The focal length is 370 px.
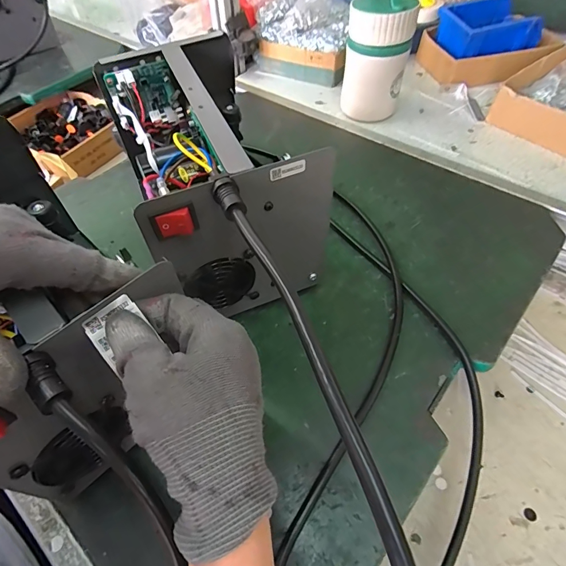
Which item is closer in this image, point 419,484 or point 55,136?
point 419,484

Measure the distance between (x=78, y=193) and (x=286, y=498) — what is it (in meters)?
0.486

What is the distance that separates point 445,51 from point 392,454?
70.8 centimetres

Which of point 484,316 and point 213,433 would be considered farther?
point 484,316

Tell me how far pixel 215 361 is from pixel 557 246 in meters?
0.456

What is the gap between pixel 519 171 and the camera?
0.550 metres

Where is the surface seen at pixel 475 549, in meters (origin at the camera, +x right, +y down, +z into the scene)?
(0.176, 0.245, 0.342)

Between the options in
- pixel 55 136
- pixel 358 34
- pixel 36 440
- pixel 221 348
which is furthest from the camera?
pixel 55 136

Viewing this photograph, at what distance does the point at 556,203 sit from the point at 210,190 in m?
0.486

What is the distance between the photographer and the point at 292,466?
0.310 metres

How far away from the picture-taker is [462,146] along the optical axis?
59.3 centimetres

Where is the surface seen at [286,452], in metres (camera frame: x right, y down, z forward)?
(0.002, 0.147, 0.318)

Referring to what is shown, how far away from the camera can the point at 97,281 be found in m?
0.196

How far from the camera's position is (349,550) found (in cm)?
27.2

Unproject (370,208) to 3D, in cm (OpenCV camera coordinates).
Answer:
(11.5, -9.7, 49.8)

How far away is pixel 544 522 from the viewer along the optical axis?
1.160 feet

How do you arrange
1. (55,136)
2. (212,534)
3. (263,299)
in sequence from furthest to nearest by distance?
1. (55,136)
2. (263,299)
3. (212,534)

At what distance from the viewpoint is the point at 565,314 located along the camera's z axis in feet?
1.614

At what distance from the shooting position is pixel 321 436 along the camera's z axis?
0.321 meters

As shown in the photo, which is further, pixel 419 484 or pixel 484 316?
pixel 484 316

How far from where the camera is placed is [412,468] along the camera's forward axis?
302 millimetres

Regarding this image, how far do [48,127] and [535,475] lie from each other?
99.1 cm

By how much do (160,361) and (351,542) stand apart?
0.220 metres
